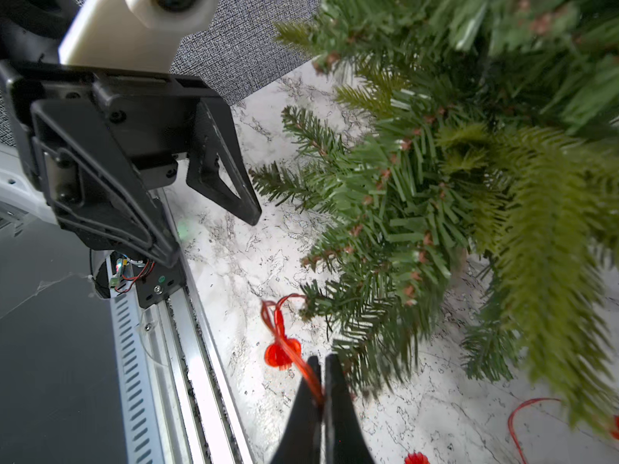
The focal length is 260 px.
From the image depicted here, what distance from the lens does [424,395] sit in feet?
0.90

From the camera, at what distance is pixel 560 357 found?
7.1cm

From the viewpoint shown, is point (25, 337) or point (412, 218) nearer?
point (412, 218)

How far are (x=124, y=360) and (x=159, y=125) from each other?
358 millimetres

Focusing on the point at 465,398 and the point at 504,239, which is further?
the point at 465,398

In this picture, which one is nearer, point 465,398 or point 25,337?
point 465,398

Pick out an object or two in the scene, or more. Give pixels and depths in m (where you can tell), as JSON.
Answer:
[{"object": "aluminium rail", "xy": [185, 342], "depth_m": 0.373}, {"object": "bulb", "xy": [282, 349]}]

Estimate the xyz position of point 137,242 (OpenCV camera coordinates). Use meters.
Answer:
(-0.088, 0.005, 0.139)

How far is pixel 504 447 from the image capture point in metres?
0.24

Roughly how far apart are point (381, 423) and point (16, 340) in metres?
0.57

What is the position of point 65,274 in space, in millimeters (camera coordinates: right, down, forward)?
(-437, 71, 492)

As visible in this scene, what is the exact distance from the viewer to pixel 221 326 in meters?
0.37

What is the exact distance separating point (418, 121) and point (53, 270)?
656 mm

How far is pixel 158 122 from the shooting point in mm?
157

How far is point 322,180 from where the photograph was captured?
0.623 feet

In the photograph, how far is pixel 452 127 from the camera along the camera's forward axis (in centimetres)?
12.0

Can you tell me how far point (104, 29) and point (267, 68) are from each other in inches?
25.13

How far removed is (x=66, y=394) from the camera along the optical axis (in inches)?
14.81
